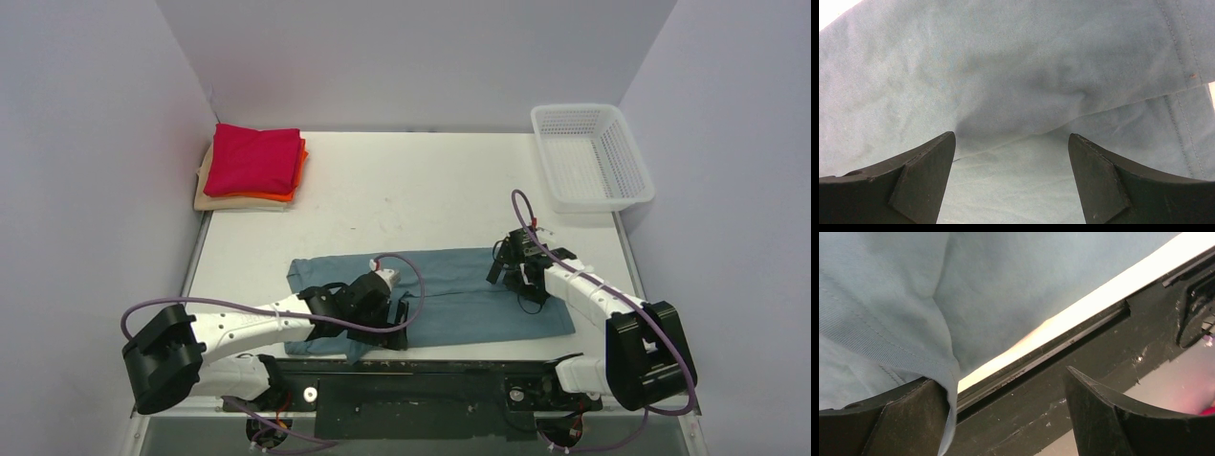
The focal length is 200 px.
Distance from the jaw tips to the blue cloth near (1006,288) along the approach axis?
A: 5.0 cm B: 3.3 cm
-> A
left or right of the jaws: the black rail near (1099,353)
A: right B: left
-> A
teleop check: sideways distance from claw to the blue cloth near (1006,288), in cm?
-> Left by 0.3 cm
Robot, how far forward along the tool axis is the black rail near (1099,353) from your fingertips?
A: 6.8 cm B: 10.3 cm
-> A
